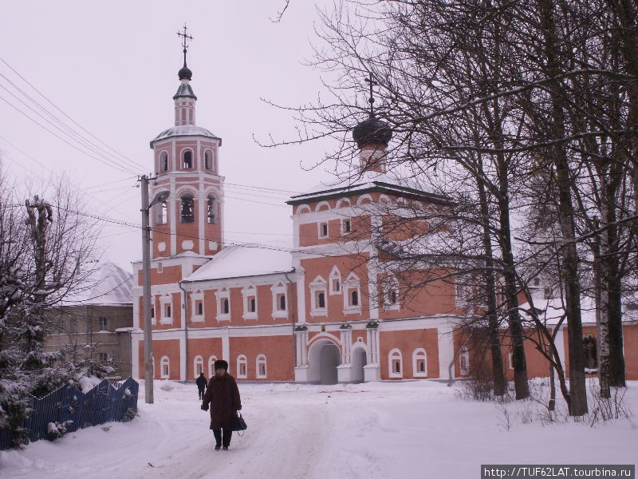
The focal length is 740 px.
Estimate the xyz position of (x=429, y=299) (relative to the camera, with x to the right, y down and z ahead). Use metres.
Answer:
(5.63, 3.07, 37.72)

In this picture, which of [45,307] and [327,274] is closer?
[45,307]

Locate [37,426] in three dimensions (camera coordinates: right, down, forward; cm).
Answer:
(-447, 298, 1178)

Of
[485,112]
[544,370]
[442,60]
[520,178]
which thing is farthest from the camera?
[544,370]

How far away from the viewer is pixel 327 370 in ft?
140

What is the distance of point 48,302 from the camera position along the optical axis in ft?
53.1

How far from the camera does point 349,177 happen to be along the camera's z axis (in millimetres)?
8250

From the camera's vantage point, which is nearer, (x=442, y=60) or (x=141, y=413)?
(x=442, y=60)

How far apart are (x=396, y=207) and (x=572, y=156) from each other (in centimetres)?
575

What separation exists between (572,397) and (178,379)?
126 feet

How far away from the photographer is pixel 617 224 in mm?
7430

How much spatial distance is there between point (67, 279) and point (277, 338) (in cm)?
2727

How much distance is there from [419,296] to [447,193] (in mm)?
24094

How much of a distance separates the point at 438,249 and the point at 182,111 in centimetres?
3804

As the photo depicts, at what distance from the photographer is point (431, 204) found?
52.1 ft

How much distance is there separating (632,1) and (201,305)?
41633 millimetres

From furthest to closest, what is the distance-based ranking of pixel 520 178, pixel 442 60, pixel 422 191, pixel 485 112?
pixel 422 191 > pixel 485 112 > pixel 520 178 > pixel 442 60

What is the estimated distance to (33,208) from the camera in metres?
18.4

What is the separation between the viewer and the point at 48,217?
18766 millimetres

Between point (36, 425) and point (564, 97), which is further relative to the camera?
point (36, 425)

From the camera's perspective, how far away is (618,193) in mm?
16297

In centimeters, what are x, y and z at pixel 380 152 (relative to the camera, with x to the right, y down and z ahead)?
(73, -104, 885)

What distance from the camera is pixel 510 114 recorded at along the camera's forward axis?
9.57 meters
